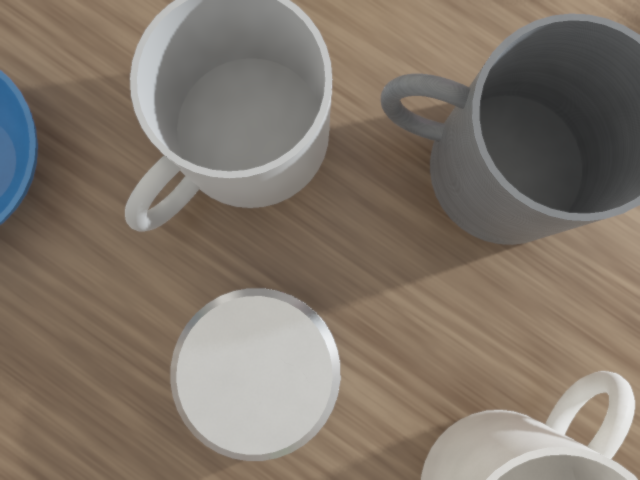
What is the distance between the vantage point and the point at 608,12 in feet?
1.18

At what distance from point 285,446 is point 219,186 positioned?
13.0 cm

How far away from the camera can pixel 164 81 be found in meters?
0.31

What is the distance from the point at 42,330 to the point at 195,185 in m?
0.12

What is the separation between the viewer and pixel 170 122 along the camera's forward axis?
333mm

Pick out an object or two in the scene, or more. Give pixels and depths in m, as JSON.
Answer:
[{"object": "mug", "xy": [229, 104], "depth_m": 0.350}]

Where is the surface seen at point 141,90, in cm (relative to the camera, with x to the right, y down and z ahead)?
(-8.0, -6.7, 27.8)

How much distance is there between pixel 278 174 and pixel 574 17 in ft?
0.47

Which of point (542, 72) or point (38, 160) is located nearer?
point (542, 72)

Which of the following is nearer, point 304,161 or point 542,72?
point 304,161

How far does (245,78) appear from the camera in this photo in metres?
0.35

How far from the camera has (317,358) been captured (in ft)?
1.00

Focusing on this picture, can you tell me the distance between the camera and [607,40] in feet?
0.88

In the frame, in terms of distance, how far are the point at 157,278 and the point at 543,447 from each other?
214mm

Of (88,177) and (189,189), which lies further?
(88,177)

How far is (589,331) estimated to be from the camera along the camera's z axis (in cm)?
34.1

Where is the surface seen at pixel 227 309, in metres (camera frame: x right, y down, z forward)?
(-0.046, 0.035, 0.307)

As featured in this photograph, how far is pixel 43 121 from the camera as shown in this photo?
1.159 ft
